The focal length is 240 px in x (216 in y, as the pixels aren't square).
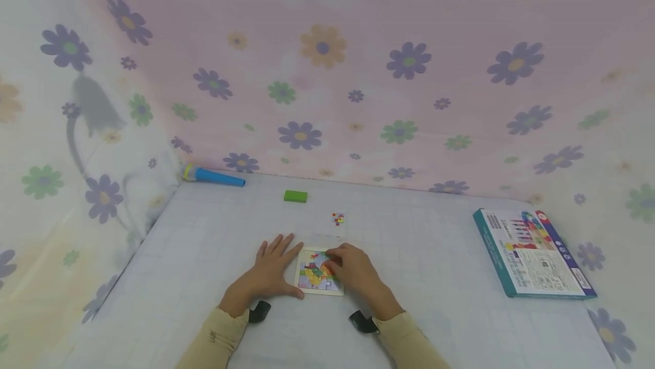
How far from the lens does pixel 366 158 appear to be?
0.58 metres

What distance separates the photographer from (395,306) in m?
0.43

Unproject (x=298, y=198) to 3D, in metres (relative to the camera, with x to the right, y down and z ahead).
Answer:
(-0.064, 0.043, 0.658)

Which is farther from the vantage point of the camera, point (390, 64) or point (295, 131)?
point (295, 131)

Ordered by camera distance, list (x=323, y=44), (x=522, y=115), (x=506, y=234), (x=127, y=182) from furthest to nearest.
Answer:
(x=506, y=234) > (x=127, y=182) > (x=522, y=115) > (x=323, y=44)

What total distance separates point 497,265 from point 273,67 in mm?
659

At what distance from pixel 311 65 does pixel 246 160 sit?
0.37 m

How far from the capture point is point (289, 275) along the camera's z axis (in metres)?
0.53

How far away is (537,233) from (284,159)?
655mm

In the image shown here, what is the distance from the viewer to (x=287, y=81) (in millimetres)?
421

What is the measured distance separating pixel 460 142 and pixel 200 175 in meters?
0.65

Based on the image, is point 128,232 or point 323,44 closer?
point 323,44

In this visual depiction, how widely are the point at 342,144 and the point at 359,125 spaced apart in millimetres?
74

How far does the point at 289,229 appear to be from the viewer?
0.61 metres

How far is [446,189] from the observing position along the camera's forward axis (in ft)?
2.22

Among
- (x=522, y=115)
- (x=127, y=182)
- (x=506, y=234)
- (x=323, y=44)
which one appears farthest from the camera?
(x=506, y=234)

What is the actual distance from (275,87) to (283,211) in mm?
341

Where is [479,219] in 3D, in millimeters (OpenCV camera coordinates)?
(405, 99, 619)

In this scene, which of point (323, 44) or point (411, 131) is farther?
point (411, 131)

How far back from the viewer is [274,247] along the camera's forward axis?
55.5cm

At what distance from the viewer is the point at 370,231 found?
23.97 inches

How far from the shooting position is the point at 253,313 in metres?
0.45

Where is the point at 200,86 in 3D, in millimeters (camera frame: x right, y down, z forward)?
(-234, -210, 463)
